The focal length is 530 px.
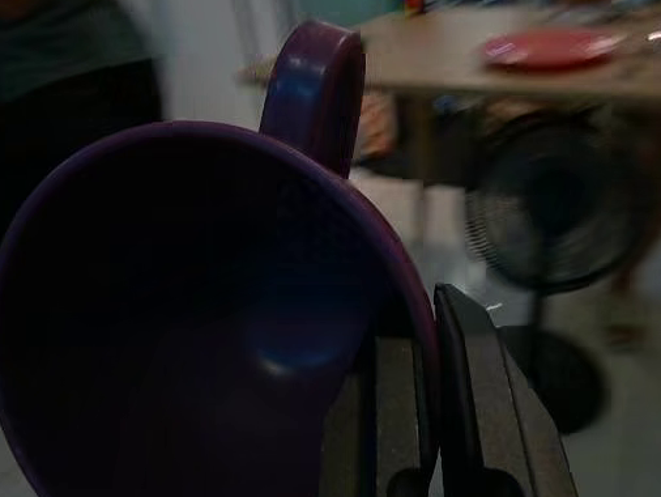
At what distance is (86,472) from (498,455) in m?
0.081

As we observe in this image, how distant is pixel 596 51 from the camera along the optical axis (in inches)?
27.98

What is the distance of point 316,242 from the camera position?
0.131 metres

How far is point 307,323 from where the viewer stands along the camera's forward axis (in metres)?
0.143

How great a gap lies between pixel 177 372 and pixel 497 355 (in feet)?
0.285

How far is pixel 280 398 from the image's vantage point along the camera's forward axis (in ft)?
0.462

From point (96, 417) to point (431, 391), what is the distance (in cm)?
7.4

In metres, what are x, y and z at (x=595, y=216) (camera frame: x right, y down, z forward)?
(0.432, -0.052, 0.839)

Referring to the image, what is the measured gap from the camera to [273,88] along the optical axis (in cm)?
10.0

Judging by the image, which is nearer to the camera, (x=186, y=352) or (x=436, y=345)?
(x=436, y=345)

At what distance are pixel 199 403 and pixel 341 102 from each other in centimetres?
8.2

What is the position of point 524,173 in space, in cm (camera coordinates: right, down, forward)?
(33.2, -12.9, 88.7)

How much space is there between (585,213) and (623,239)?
7.1cm

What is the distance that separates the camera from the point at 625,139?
80.5cm

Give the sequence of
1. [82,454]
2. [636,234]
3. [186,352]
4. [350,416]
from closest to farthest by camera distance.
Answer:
[350,416] → [82,454] → [186,352] → [636,234]

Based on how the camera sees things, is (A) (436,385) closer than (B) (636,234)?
Yes

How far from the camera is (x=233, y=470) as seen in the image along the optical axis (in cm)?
12.8

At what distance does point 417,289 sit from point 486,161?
894 millimetres

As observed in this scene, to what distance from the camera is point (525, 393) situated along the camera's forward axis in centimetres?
7.4

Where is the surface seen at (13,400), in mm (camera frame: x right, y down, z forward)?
(-57, 28, 100)

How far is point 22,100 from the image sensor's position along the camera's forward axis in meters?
0.982

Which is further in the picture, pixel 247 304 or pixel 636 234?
pixel 636 234

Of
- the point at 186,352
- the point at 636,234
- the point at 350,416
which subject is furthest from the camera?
the point at 636,234
